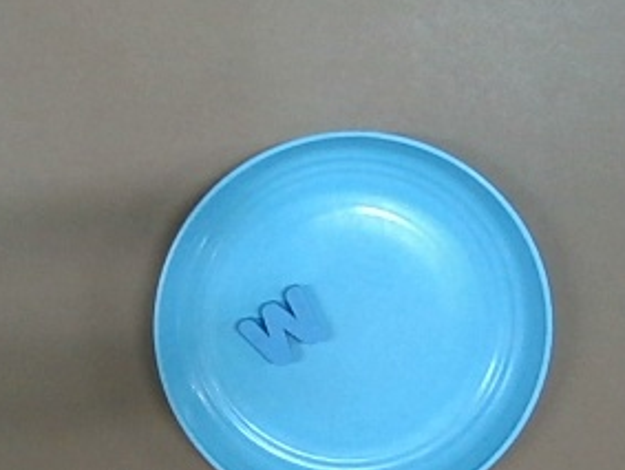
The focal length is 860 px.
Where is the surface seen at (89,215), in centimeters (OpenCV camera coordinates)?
(-11.7, -1.1, 44.5)

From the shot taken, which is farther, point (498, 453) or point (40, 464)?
point (40, 464)

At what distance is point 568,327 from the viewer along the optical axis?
17.80 inches

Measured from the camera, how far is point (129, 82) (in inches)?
17.15

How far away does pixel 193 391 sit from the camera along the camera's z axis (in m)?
0.439

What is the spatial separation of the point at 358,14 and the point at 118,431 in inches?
10.00

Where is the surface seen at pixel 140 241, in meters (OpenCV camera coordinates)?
(-0.090, 0.003, 0.446)

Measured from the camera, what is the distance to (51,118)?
43.8 cm

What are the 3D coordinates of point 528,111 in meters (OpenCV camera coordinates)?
(0.111, -0.064, 0.438)

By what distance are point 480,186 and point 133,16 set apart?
195mm

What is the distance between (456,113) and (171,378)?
19.8cm

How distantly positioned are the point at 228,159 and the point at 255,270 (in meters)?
0.059

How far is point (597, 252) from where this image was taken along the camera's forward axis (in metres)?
0.447

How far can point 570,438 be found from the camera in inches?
18.11

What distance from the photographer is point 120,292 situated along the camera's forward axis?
0.450m

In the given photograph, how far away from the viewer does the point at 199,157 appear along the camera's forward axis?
17.34 inches

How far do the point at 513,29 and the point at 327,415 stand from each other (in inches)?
8.69

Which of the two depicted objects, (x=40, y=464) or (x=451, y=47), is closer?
(x=451, y=47)

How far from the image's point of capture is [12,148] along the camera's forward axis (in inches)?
17.33
